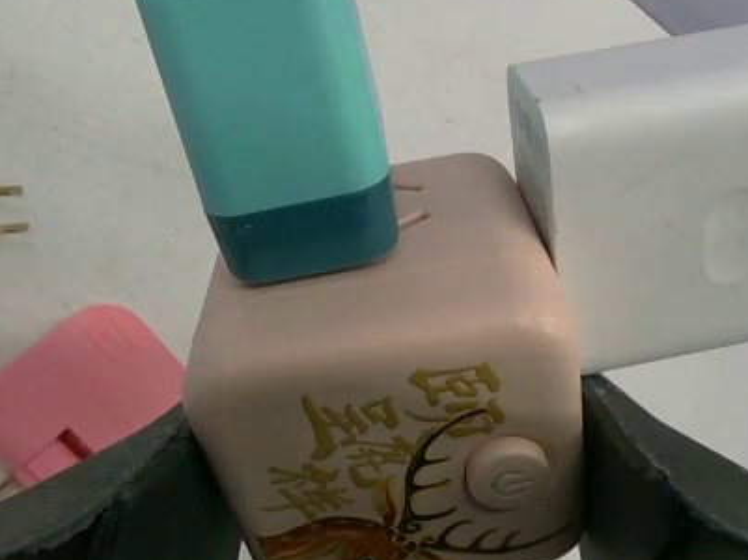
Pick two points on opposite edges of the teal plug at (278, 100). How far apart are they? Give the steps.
Physical span ≈ 2.6 cm
Edges: (178, 124), (372, 79)
Span in the image = √((372 - 178)² + (124 - 79)²) = 199 px
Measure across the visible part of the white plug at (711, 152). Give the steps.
Physical span ≈ 5.2 cm
Edges: (690, 35), (745, 340)
Span in the image = √((745 - 690)² + (340 - 35)²) = 310 px
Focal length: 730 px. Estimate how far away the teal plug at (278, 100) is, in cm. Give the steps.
Distance from the camera = focal length × physical span / span in the image = 730 × 2.6 / 199 = 9.5 cm
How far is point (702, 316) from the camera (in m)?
0.121
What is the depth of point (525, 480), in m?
0.108
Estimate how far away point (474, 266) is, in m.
0.107
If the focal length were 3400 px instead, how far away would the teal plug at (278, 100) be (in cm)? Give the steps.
Distance from the camera = focal length × physical span / span in the image = 3400 × 2.6 / 199 = 44.4 cm
